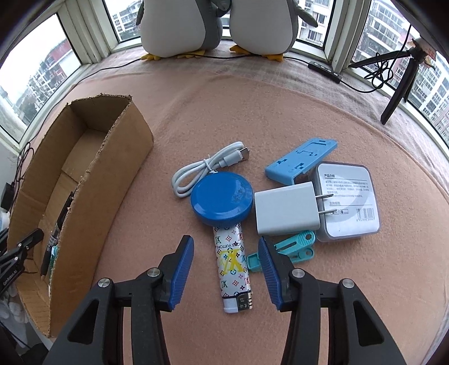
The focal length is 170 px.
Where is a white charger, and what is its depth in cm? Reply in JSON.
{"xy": [286, 210], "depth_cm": 12.0}
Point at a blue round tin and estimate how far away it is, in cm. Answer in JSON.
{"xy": [222, 196], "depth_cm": 13.5}
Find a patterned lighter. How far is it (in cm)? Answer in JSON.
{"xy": [233, 267], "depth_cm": 12.0}
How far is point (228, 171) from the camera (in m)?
0.163
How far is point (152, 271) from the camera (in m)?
0.075
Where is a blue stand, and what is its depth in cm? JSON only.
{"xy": [300, 157], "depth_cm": 14.6}
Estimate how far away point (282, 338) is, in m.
0.108
